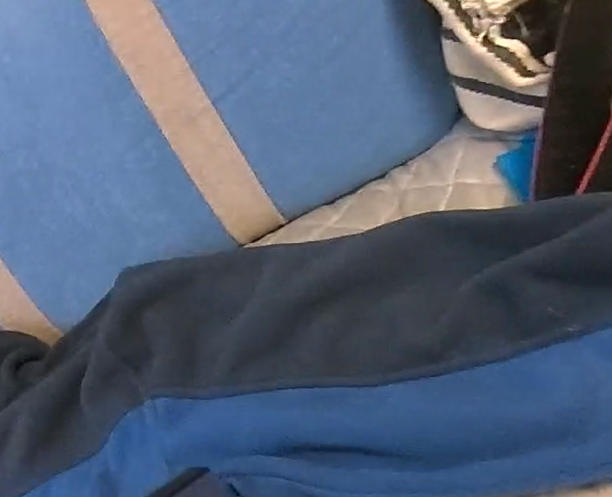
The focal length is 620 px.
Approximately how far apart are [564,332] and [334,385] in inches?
5.38

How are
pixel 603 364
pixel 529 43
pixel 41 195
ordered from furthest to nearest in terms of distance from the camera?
1. pixel 41 195
2. pixel 529 43
3. pixel 603 364

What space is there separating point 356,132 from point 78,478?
347 millimetres

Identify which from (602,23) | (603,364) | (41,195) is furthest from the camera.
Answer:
(41,195)

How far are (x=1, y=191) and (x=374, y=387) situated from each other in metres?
0.351

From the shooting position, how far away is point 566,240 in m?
0.301

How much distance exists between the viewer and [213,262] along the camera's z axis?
448 millimetres

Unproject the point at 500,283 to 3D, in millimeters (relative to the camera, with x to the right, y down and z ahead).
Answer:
(105, 18, 327)

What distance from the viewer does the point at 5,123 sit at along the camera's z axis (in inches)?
18.21

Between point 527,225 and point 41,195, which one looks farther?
point 41,195

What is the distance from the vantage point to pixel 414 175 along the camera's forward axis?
0.493 meters

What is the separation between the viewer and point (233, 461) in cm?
36.0

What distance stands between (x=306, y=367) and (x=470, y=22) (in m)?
0.257

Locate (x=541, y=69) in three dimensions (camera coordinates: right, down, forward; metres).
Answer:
(0.159, -0.129, 0.403)

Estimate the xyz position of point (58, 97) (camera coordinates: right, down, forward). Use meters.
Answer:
(-0.199, -0.121, 0.457)

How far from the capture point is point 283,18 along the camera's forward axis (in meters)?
0.443

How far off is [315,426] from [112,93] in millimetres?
293

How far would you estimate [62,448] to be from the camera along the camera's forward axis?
1.511 feet

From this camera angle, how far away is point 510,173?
16.68 inches

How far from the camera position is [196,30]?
1.456ft

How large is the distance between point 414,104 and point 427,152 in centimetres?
4.4

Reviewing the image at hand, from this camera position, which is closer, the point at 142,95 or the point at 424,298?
the point at 424,298
